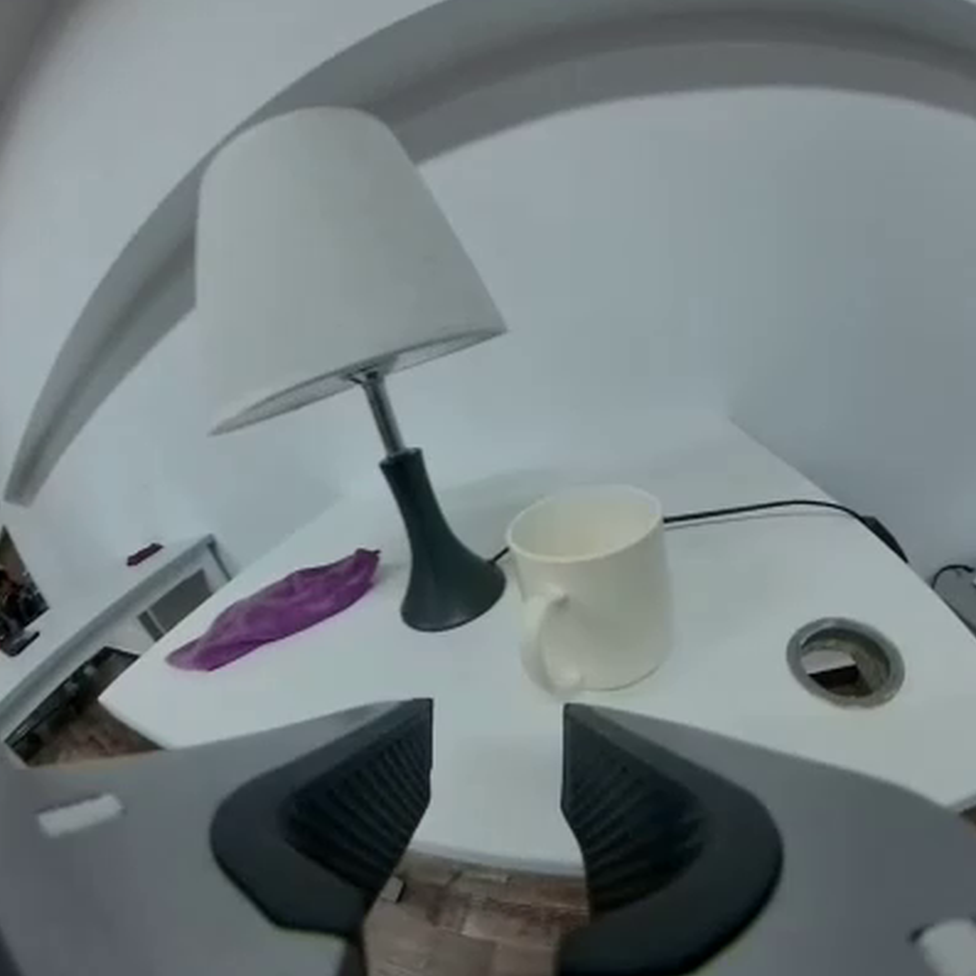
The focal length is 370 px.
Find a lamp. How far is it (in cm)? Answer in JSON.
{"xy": [347, 274], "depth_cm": 15.3}
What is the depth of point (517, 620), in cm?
27.0
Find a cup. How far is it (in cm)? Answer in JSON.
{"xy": [591, 588], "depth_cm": 16.4}
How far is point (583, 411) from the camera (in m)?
0.586
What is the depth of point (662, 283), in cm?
46.9
